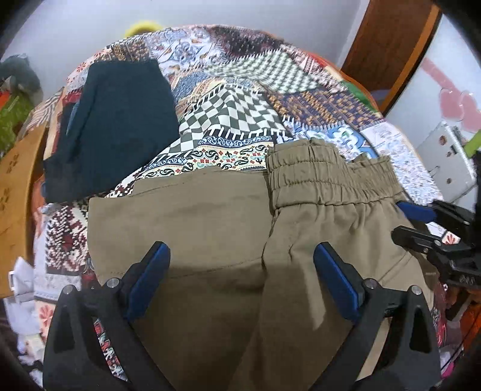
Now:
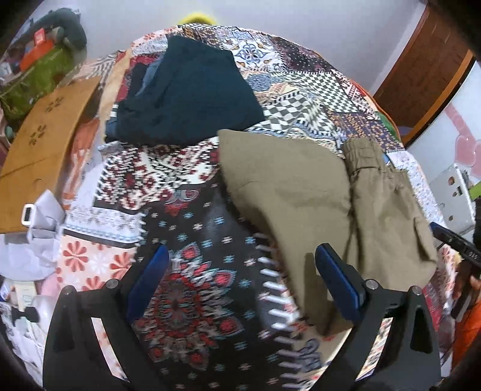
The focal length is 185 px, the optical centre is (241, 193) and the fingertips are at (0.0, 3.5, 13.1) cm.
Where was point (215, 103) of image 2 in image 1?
[127, 134]
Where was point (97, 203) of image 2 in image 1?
[49, 269]
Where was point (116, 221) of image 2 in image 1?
[65, 285]
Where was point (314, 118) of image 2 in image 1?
[240, 116]
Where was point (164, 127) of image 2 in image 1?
[82, 179]
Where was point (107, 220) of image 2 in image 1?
[58, 284]
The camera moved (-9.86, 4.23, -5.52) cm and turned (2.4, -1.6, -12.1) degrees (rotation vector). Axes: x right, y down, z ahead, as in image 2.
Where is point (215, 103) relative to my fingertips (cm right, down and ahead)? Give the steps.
Match in image 1: (127, 134)
Lens distortion: too large to triangulate
Depth ≈ 29.7 cm
Right of the camera ≈ -4.7 cm
Down from the camera ≈ -15.9 cm
Offset = (right, down, depth) - fingertips = (-4.7, -15.9, 29.7) - (0.0, 3.5, 13.1) = (-4.7, -19.4, 16.6) cm
If I closed now, would that point be between the fingertips? no
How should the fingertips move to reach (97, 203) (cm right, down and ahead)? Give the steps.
Match in image 1: (49, 269)
Lens distortion: too large to triangulate
Depth ≈ 19.5 cm
Right of the camera ≈ -19.6 cm
Down from the camera ≈ 1.3 cm
Offset = (right, down, depth) - fingertips = (-19.6, 1.3, 19.5) - (0.0, 3.5, 13.1) = (-19.6, -2.2, 6.4) cm
If I closed now, would that point be between the fingertips? no
